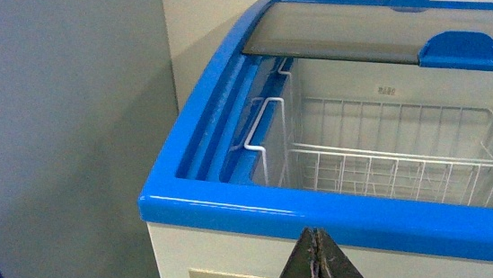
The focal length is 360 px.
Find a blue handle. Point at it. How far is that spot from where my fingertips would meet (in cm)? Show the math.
Where the fingertips would meet: pixel (311, 241), depth ≈ 10.2 cm
Blue handle: pixel (458, 49), depth ≈ 37.6 cm
Ahead = object depth - fingertip depth = 37.6 - 10.2 = 27.4 cm
Right of the fingertips ≈ 18.0 cm
Down from the fingertips ≈ -14.3 cm
Total distance = √(ahead² + right² + down²) = √(27.4² + 18.0² + (-14.3)²) = 35.8 cm
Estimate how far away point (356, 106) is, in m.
0.74
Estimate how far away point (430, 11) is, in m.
0.59
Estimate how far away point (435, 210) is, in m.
0.23
